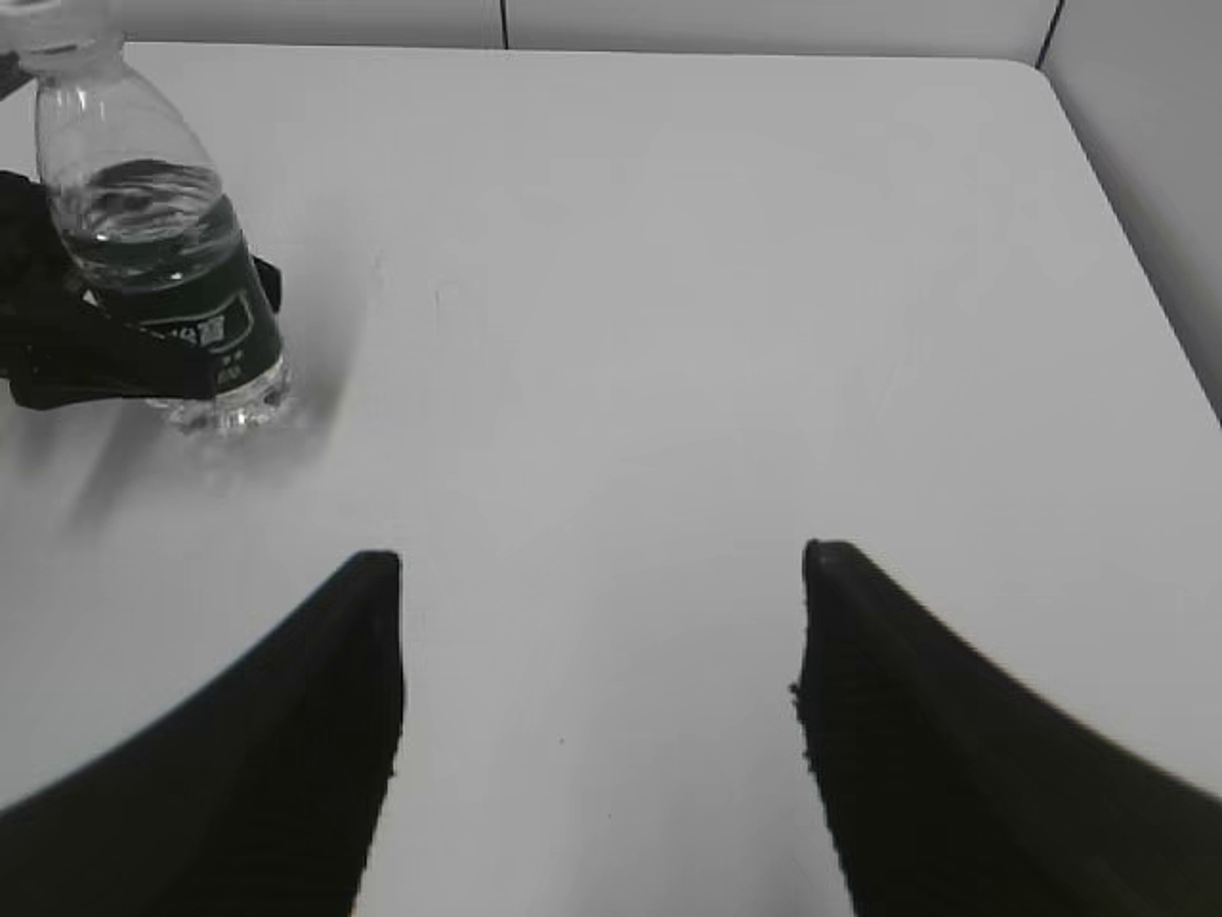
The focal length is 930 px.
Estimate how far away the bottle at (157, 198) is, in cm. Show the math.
Physical span ≈ 5.8 cm
Edge pixels: (65, 245), (215, 170)
Apparent span = √((215 - 65)² + (245 - 170)²) = 168 px
Depth = focal length · physical span / apparent span = 930 · 5.8 / 168 = 32.1 cm
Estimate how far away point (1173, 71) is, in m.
0.536
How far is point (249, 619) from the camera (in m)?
0.384
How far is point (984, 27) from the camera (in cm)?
67.1
